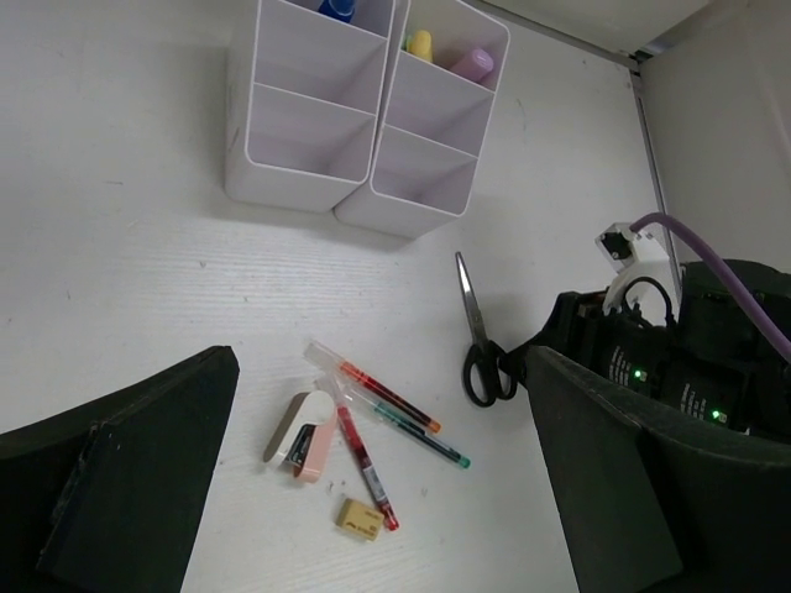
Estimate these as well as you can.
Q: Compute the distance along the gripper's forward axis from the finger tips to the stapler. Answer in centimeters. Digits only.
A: 6.2
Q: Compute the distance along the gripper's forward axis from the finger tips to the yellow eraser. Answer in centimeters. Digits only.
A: 2.6
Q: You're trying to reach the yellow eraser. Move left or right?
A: left
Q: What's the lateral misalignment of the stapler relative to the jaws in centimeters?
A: left 5.9
